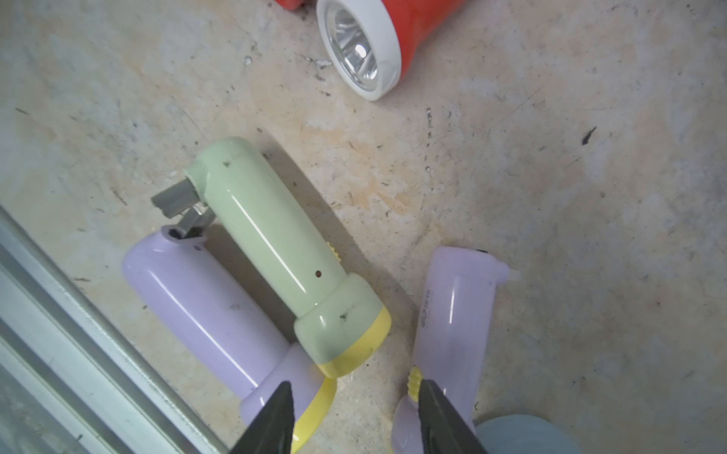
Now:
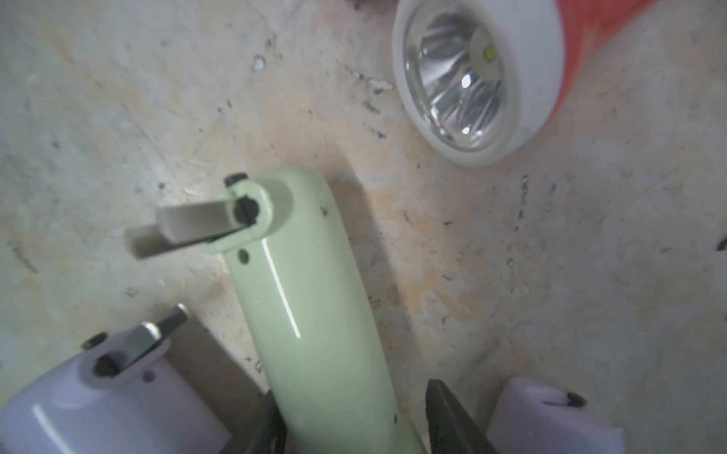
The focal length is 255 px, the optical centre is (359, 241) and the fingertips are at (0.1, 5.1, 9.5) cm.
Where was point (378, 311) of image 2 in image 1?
[341, 211]
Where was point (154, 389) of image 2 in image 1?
[200, 255]
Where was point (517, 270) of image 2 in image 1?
[433, 174]
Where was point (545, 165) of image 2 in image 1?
[441, 100]
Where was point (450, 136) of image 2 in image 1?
[360, 81]
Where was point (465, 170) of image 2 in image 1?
[385, 109]
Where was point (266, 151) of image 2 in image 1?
[257, 113]
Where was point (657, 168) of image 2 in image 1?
[523, 91]
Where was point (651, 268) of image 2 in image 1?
[534, 163]
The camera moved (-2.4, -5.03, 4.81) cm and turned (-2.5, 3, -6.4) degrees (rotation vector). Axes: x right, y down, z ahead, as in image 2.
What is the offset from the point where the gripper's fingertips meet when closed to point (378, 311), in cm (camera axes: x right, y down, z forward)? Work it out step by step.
In image 1: (341, 211)
Lens distortion: small
With the camera's turn undone = (341, 211) rotated by (2.5, -3, 6.4) degrees = (332, 197)
Parallax in y = 197 - 311 = -114 px
Pixels from centre = 197 - 241 = -44 px
Depth = (focal length × move down - pixels from centre × move ahead) / parallax = (255 × (-5.03) - (-44) × 4.81) / (-114) = (-1282.65 - (-211.64)) / (-114) = -1071.01 / (-114) = 9.4 cm
Right of the camera ≈ 0.7 cm
Down from the camera ≈ 2.4 cm
Offset = (right, down, depth) - fingertips = (0.7, 2.4, 9.4) - (0.1, 5.1, 9.5) = (0.6, -2.7, -0.1) cm
Would the fingertips close on that exact spot? no
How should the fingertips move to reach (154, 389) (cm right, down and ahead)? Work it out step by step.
In image 1: (200, 255)
Lens distortion: small
With the camera's turn undone = (200, 255) rotated by (2.5, -3, 6.4) degrees = (181, 225)
Parallax in y = 225 - 389 = -164 px
Pixels from centre = 225 - 241 = -16 px
Depth = (focal length × move down - pixels from centre × move ahead) / parallax = (255 × (-5.03) - (-16) × 4.81) / (-164) = (-1282.65 - (-76.96)) / (-164) = -1205.69 / (-164) = 7.4 cm
Right of the camera ≈ -6.0 cm
Down from the camera ≈ 4.0 cm
Offset = (right, down, depth) - fingertips = (-6.0, 4.0, 7.4) - (0.1, 5.1, 9.5) = (-6.1, -1.1, -2.1) cm
Would the fingertips close on that exact spot? no
